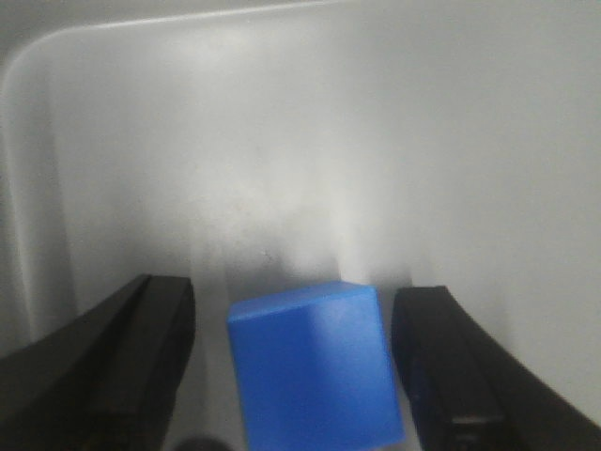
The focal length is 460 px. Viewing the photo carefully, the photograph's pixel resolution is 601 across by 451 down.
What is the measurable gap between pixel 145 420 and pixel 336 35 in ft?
0.379

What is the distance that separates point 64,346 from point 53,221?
0.195 feet

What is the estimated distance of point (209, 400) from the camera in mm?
132

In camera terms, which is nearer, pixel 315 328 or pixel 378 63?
pixel 315 328

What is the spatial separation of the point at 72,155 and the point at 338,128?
77 mm

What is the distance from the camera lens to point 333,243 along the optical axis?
134 mm

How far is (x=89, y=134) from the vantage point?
0.443 ft

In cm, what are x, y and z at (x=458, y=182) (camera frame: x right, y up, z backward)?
(5.0, 0.6, -14.2)

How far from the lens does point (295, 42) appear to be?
0.141 m

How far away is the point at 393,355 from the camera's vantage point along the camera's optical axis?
0.379ft

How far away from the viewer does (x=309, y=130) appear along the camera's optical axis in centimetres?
13.7

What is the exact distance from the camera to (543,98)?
0.148 meters

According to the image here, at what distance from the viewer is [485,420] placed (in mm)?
72

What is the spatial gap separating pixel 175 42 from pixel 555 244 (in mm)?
132

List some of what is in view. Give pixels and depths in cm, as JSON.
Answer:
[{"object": "cube", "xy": [314, 366], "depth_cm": 10.6}]

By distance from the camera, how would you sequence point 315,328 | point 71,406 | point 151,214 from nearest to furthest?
point 71,406
point 315,328
point 151,214

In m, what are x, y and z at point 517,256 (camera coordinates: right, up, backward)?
(0.068, -0.016, -0.143)

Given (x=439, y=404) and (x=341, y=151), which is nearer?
(x=439, y=404)
